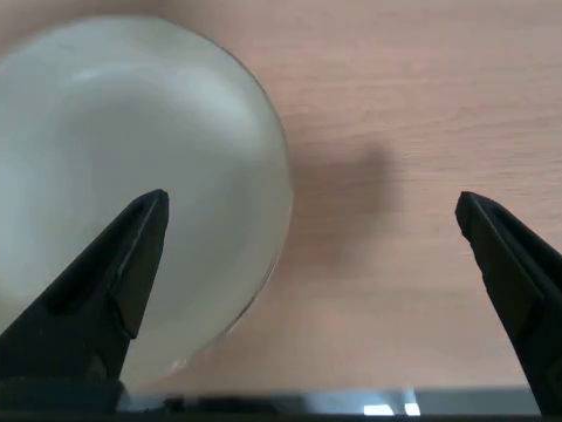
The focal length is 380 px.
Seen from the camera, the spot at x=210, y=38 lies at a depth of 18.4 cm.
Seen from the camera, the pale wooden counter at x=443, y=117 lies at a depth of 17.1 cm.
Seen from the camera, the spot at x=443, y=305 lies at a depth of 15.0 cm.
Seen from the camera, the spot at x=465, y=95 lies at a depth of 17.4 cm.
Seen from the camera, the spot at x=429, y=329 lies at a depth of 14.8 cm.
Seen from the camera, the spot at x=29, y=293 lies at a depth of 16.5 cm.
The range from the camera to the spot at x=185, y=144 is 17.0 cm.
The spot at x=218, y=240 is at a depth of 16.0 cm.
